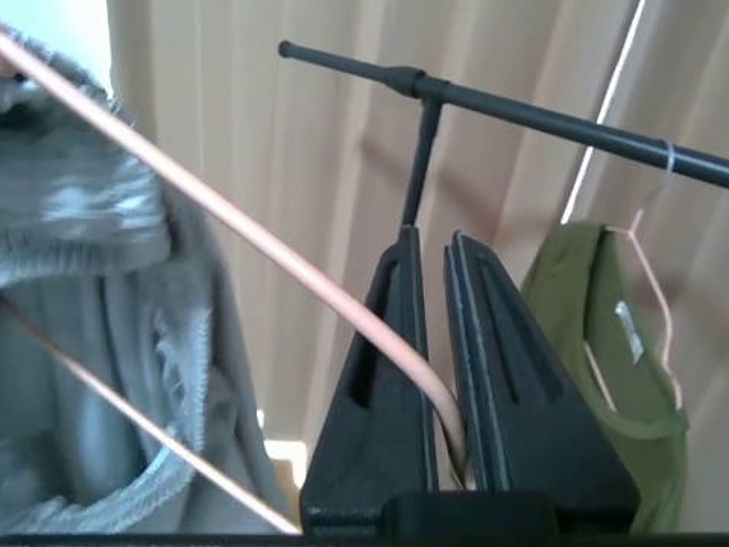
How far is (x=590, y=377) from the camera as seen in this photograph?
0.46 metres

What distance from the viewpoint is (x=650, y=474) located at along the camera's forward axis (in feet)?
1.11

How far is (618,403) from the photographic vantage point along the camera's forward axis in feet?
1.32

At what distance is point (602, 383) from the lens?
437 mm
